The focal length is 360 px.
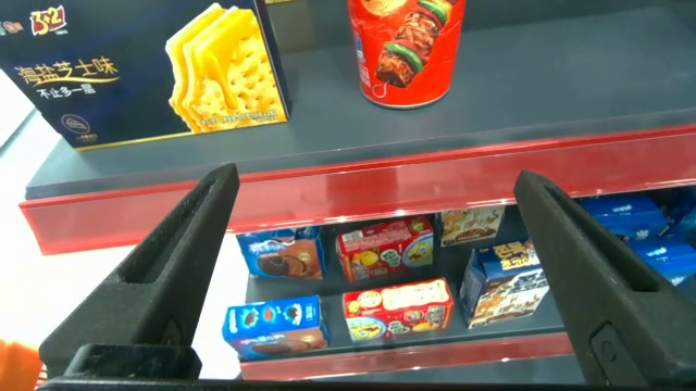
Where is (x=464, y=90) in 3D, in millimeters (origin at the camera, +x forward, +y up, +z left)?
(255, 79, -85)

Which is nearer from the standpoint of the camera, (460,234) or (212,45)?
(212,45)

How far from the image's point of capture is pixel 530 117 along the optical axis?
229 mm

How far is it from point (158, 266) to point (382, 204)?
16.6cm

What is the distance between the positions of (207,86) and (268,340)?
0.366 meters

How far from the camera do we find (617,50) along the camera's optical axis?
10.63 inches

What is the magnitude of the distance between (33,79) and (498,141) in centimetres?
29.6

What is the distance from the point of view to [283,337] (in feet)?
1.582

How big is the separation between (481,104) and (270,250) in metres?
0.407

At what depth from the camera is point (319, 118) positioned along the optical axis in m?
0.251

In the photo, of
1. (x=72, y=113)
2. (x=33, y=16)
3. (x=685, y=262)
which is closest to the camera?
(x=33, y=16)

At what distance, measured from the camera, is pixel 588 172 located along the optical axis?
0.226 metres

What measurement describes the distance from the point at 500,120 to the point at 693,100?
0.123m

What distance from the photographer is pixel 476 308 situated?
471mm

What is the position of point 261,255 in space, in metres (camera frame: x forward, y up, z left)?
(0.566, -0.088, 0.137)

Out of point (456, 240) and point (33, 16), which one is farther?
point (456, 240)

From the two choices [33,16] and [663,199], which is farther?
[663,199]

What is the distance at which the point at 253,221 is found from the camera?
241 mm

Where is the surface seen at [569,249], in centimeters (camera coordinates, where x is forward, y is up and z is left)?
(9.3, -1.3, -5.8)

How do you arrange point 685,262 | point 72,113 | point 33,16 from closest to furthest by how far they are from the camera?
1. point 33,16
2. point 72,113
3. point 685,262

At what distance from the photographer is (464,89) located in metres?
0.256

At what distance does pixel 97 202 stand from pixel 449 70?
0.252 m

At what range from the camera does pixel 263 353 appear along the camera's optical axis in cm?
50.7
